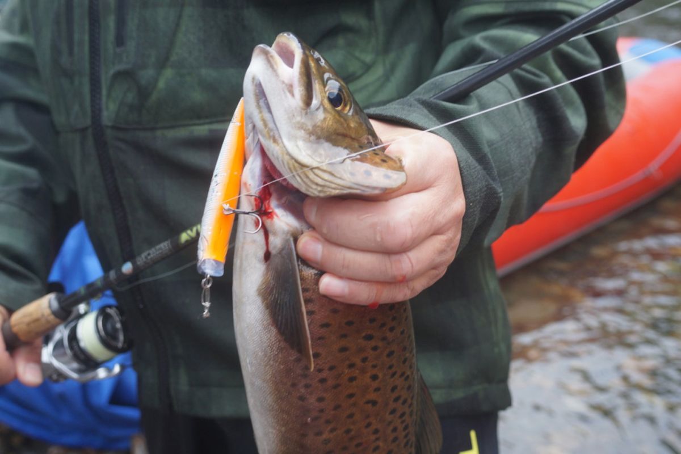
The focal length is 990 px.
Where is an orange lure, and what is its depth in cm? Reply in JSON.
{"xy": [221, 198], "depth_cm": 58.0}
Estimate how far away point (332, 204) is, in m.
0.560
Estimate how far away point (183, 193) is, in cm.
73.7
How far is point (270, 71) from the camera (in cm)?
54.7
